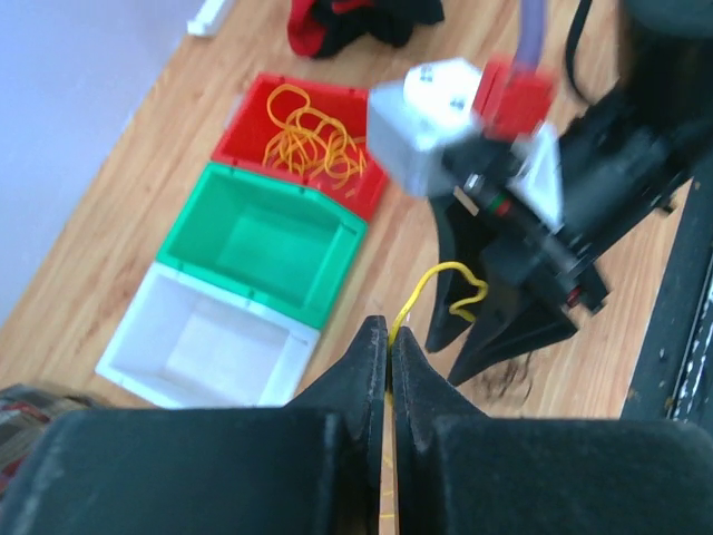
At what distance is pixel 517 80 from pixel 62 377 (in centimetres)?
62.6

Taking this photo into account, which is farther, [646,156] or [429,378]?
[646,156]

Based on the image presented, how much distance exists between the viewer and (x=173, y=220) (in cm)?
62.1

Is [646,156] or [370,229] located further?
[370,229]

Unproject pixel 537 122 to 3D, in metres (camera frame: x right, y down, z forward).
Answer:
(0.058, -0.046, 0.150)

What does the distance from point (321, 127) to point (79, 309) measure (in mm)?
373

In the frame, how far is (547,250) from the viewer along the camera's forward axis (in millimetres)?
185

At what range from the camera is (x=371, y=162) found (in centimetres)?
50.3

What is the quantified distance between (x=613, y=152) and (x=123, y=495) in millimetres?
223

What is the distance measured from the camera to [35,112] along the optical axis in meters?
0.60

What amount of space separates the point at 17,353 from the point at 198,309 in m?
0.26

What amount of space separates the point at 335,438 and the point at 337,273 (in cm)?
45.0

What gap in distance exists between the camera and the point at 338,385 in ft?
0.31

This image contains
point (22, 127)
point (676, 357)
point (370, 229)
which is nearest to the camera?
point (676, 357)

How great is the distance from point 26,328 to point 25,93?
28.5 centimetres

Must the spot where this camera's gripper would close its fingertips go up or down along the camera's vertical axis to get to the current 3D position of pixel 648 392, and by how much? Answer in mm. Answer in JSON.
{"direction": "down", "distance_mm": 90}

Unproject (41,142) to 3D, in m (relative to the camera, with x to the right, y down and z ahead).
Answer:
(-0.384, -0.153, 0.614)

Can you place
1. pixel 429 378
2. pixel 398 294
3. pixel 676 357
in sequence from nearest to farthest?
1. pixel 429 378
2. pixel 676 357
3. pixel 398 294

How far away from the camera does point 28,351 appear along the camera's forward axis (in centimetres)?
61.6

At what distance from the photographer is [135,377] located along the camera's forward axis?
0.48 meters

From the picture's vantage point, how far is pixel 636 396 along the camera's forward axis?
402mm

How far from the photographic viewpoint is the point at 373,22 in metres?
0.58

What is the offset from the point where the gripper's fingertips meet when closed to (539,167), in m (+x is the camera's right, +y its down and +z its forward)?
(0.057, -0.057, 0.024)

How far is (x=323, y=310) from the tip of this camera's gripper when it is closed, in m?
0.33

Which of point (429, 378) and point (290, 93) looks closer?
point (429, 378)

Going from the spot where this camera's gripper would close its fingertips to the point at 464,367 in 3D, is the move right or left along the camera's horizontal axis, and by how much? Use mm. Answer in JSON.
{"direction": "right", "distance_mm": 50}

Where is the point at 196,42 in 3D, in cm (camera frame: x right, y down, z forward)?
(-23.3, -32.9, 72.3)
